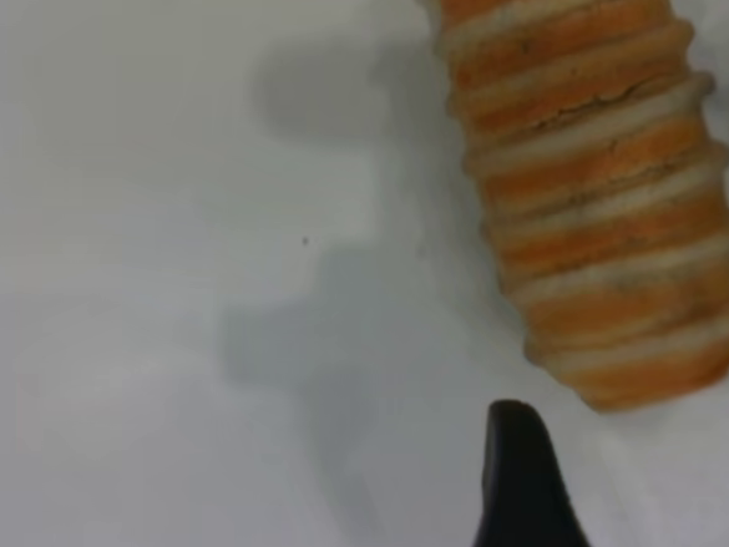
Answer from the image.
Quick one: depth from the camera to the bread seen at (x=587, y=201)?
19.1cm.
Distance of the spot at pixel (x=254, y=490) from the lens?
25.7cm.
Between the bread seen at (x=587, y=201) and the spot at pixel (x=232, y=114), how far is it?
11.2cm.
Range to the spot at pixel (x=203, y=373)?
25.2cm.
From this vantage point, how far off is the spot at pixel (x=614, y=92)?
18.7cm.
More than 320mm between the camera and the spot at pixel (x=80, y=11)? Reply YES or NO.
NO.
